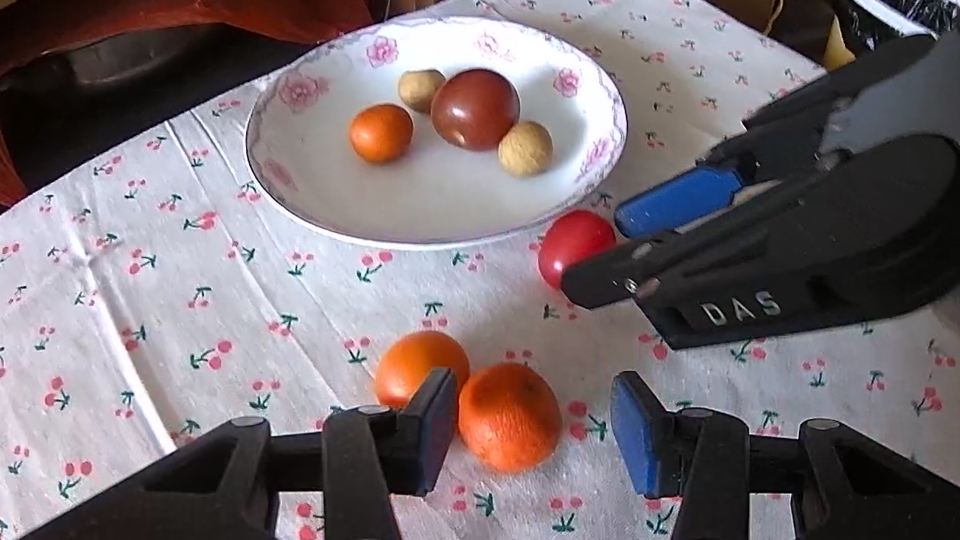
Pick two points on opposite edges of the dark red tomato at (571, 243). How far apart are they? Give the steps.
Physical span ≈ 3.2 cm
Edges: (539, 270), (603, 218)
Apparent span = sqrt((603 - 539)^2 + (270 - 218)^2) = 82 px
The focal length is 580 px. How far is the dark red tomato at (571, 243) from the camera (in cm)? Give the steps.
Depth = focal length * physical span / apparent span = 580 * 3.2 / 82 = 22.6 cm
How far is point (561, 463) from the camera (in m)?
0.18
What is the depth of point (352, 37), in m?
0.30
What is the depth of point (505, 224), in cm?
24.3
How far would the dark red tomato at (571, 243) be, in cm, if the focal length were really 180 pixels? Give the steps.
Depth = focal length * physical span / apparent span = 180 * 3.2 / 82 = 7.0 cm
